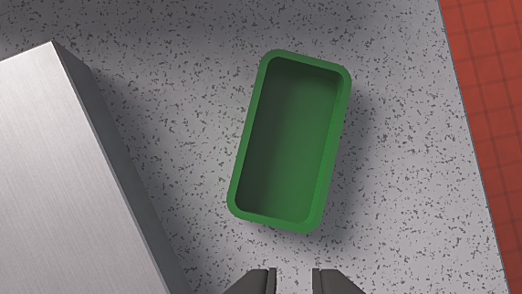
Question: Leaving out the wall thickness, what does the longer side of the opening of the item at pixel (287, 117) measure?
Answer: 0.061m

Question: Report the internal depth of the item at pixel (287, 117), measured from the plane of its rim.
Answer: 0.013m

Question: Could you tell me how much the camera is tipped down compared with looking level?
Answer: 83°

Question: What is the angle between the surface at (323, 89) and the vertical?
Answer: 90°

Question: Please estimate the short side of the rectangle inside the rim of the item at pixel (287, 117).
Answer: 0.031m

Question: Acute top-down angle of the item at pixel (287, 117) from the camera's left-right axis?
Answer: 76°

